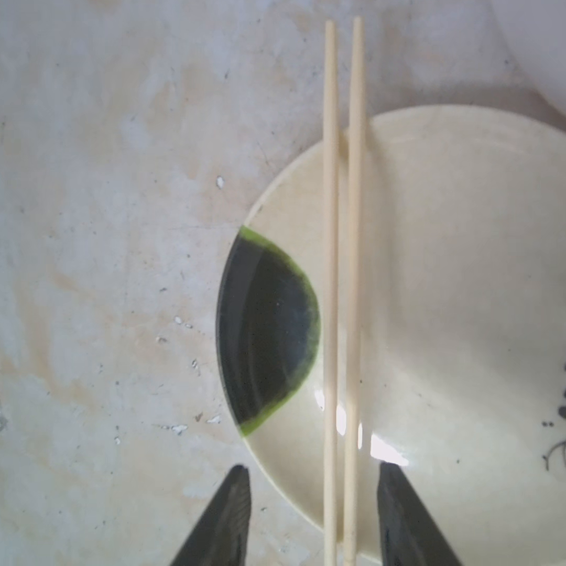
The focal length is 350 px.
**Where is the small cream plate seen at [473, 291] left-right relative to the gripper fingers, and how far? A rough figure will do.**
Should be 2 inches right.

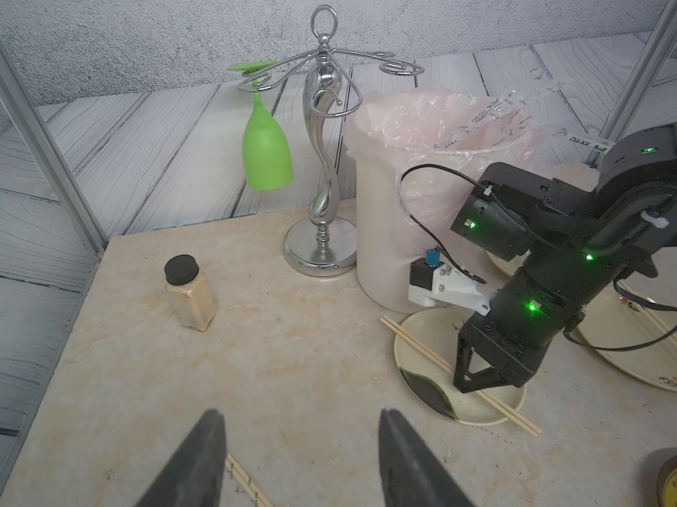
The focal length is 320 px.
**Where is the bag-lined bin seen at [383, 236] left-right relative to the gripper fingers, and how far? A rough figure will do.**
Should be 4 inches right.

